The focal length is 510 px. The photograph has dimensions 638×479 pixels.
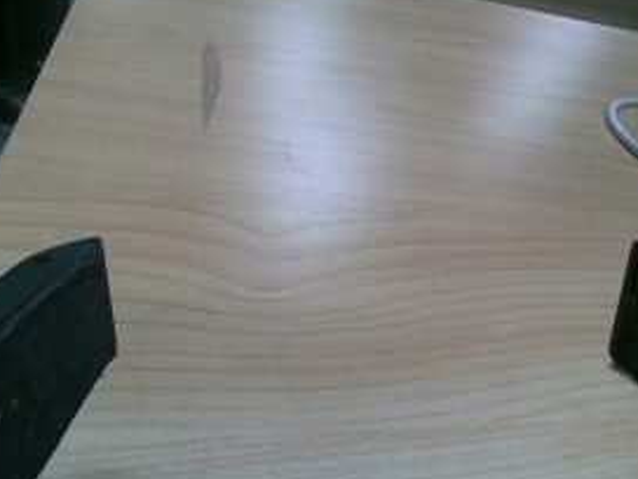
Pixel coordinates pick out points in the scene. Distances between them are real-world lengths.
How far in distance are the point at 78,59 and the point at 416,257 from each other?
18.0 centimetres

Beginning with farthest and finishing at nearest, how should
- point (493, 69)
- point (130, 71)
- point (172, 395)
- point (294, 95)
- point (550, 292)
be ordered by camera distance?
1. point (493, 69)
2. point (294, 95)
3. point (130, 71)
4. point (550, 292)
5. point (172, 395)

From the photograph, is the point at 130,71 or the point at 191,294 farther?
the point at 130,71

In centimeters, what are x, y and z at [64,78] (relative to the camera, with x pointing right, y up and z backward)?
(-11.2, 7.1, -22.1)

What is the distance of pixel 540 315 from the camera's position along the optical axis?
0.597ft

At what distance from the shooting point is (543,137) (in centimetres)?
29.1

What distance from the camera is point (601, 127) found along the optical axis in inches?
12.68

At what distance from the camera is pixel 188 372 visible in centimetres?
13.5

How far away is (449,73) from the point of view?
32.9cm

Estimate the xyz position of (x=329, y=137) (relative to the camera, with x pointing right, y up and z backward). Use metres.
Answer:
(0.005, 0.048, -0.238)

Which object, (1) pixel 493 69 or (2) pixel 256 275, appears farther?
(1) pixel 493 69

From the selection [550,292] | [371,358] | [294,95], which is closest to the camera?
[371,358]

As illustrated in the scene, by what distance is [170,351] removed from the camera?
13.8cm

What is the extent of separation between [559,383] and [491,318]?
1.14 inches

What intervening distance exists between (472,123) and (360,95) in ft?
0.212

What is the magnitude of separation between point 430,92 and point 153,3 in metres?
0.173

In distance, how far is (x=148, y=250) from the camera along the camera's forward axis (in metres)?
0.163

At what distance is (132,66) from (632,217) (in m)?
0.252

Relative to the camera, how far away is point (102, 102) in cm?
21.6

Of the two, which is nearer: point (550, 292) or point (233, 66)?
point (550, 292)

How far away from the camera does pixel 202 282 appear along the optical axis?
158mm

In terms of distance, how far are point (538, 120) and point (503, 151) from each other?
0.195 ft

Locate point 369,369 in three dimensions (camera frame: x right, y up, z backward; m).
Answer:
(0.015, -0.038, -0.149)
